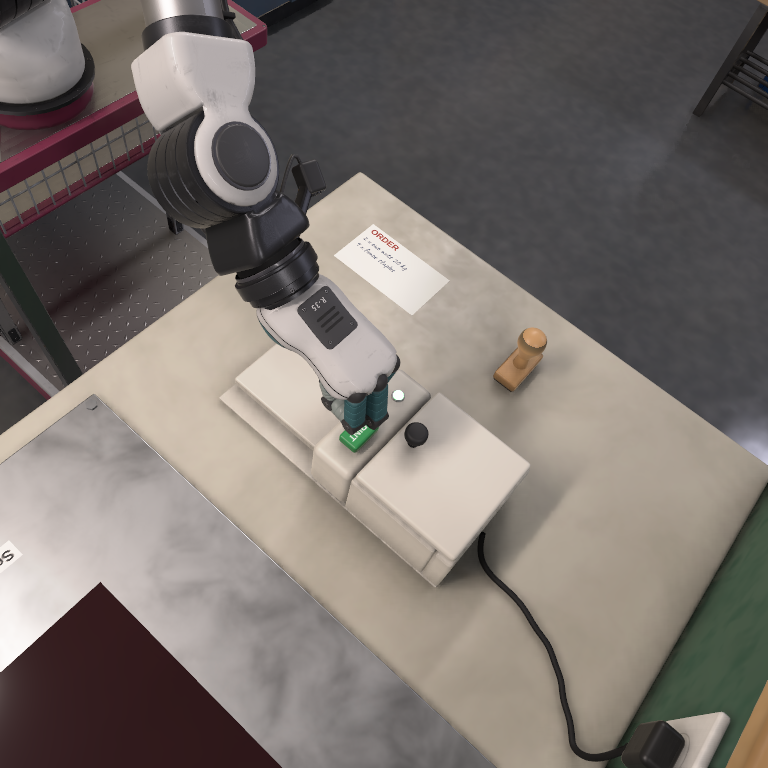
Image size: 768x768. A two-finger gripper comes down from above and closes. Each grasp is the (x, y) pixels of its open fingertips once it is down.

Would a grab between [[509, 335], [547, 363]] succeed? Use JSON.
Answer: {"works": true}

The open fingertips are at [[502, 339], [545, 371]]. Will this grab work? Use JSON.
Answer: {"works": true}

